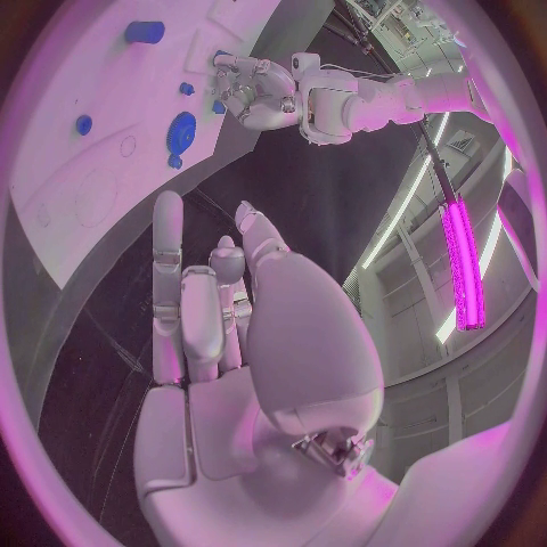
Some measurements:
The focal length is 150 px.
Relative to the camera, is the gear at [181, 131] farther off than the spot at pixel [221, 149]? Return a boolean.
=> false
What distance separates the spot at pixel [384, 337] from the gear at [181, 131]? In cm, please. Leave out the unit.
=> 276.7
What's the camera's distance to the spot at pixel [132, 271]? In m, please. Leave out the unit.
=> 0.571
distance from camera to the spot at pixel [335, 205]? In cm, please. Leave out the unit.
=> 97.9
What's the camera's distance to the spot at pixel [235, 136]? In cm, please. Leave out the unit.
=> 40.4
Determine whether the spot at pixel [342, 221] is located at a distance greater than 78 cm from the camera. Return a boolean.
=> true
